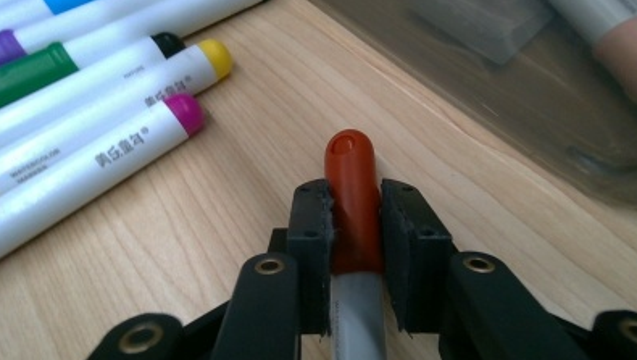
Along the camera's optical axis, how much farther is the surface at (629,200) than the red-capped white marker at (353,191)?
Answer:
approx. 2.4cm
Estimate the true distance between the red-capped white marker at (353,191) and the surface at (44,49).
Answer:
approx. 12.7cm
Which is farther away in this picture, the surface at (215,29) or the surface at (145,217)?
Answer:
the surface at (215,29)
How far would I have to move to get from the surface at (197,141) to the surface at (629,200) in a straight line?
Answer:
approx. 15.2cm
